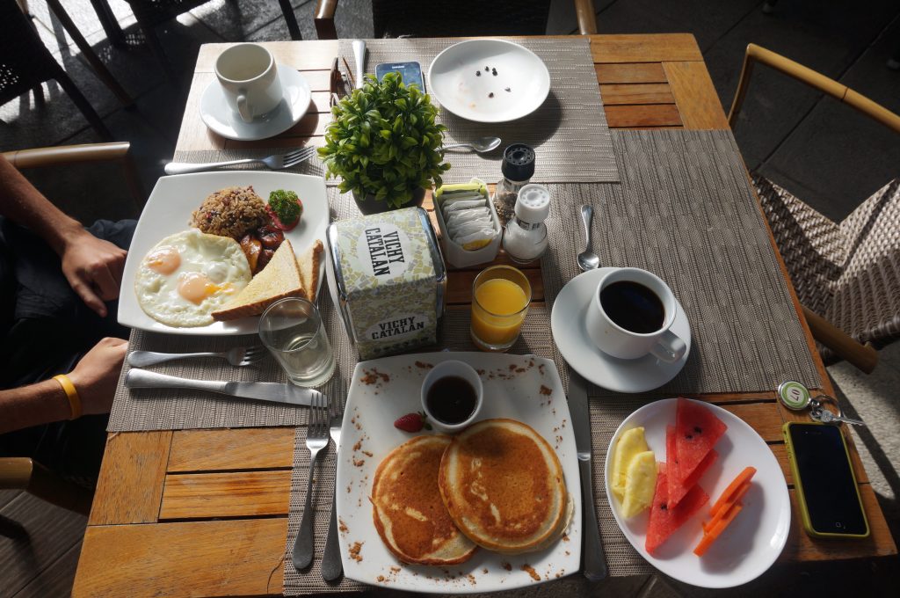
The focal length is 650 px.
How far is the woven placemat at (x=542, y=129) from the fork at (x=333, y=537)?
0.619 m
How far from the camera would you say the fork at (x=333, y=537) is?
0.637 m
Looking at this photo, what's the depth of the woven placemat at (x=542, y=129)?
0.936 m
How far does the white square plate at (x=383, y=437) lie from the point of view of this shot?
0.676 m
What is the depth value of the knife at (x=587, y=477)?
0.666 m
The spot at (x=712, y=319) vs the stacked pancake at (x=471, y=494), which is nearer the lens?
the stacked pancake at (x=471, y=494)
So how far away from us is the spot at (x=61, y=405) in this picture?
0.809 m
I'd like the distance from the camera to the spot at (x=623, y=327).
0.700 m
